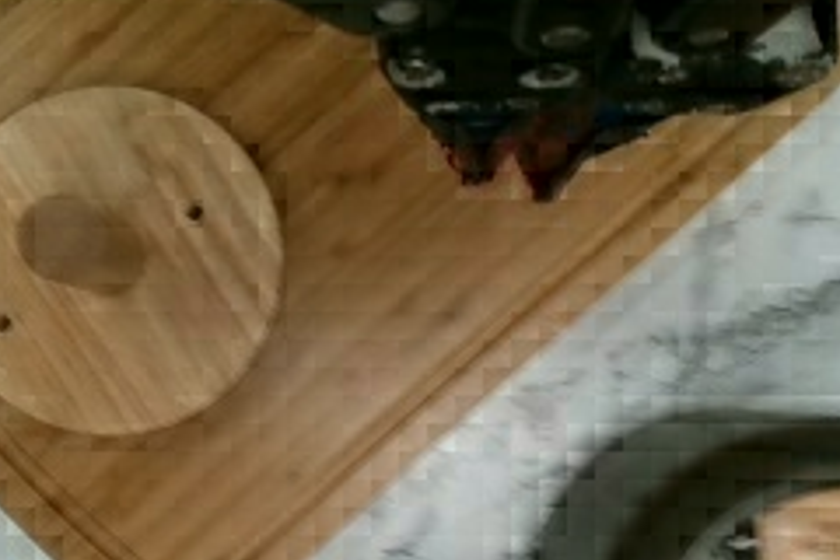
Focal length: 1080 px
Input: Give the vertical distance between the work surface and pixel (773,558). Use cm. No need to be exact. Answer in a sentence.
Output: Its height is 14 cm.
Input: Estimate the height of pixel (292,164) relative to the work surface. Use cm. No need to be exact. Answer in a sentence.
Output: It's 2 cm up.
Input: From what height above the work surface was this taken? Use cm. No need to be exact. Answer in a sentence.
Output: The camera is at 48 cm.
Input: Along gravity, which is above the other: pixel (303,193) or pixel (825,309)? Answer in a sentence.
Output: Pixel (303,193) is higher.
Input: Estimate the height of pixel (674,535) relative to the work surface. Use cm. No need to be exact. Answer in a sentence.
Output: It's 14 cm up.
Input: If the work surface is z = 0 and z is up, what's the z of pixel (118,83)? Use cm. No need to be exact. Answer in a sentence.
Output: Its height is 2 cm.
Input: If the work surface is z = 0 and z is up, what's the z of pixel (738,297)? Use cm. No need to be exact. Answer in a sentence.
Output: Its height is 0 cm.
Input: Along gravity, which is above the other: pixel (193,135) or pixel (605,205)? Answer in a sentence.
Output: Pixel (193,135) is higher.
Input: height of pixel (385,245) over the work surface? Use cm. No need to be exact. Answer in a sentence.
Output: It's 2 cm up.
